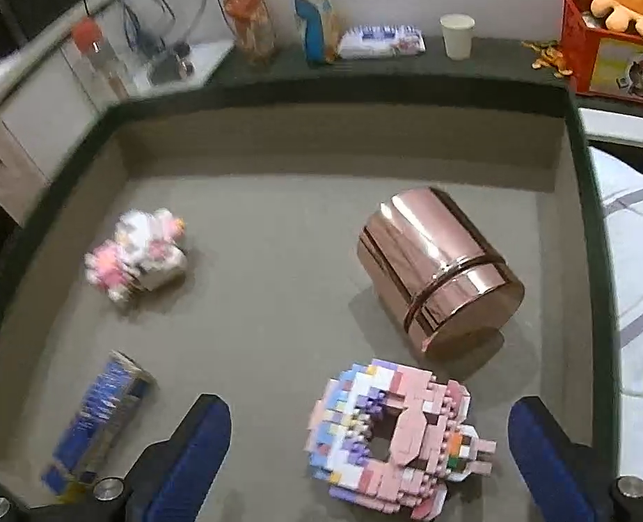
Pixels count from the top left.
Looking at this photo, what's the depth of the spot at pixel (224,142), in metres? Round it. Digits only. 0.25
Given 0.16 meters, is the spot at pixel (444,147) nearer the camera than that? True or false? false
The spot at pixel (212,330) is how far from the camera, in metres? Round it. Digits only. 0.20
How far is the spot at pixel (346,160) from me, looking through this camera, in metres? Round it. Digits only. 0.23
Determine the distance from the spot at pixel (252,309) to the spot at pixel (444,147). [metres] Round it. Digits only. 0.13
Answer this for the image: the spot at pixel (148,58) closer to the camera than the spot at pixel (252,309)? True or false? false
